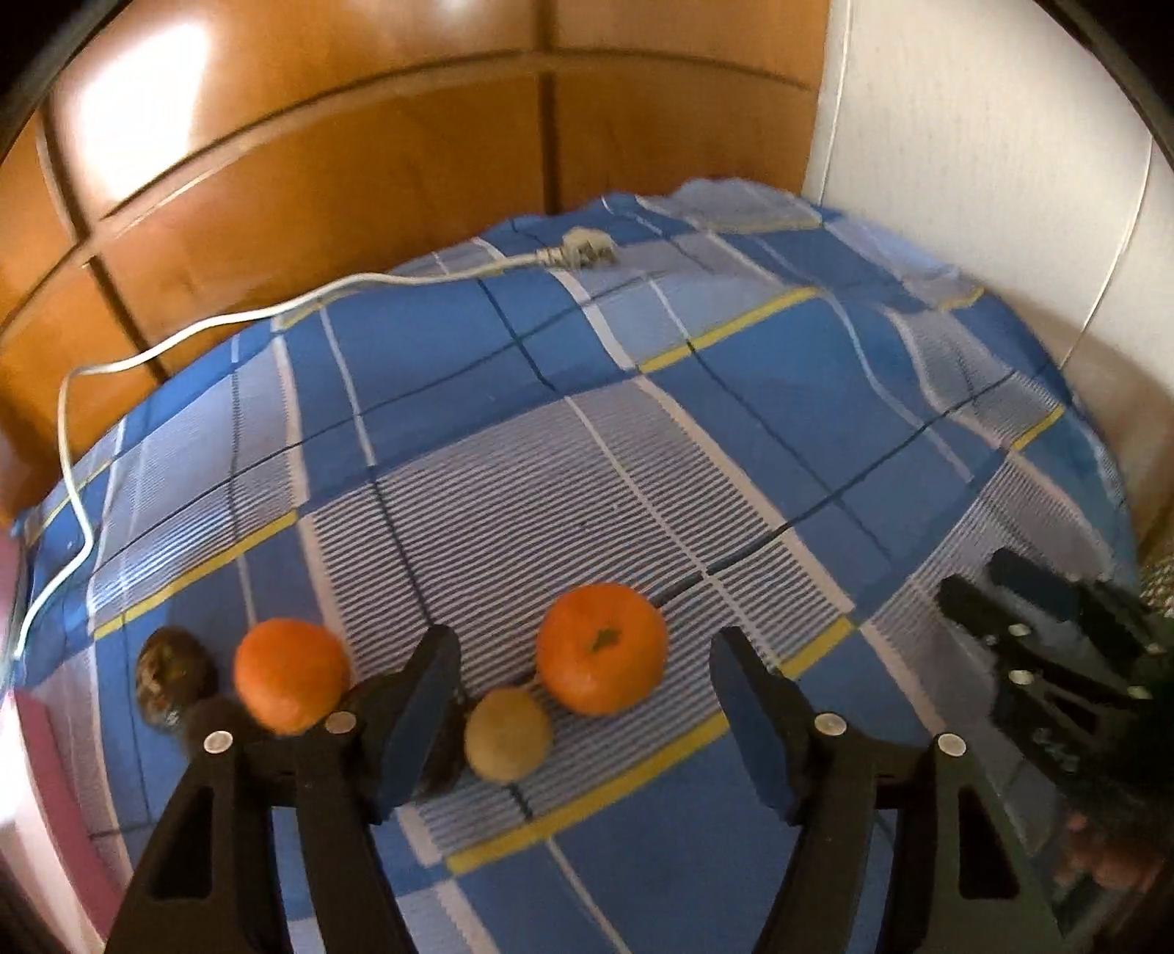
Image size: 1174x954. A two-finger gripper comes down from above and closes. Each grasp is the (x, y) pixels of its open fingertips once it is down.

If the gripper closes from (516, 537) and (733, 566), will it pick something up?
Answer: No

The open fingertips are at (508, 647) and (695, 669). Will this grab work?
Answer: Yes

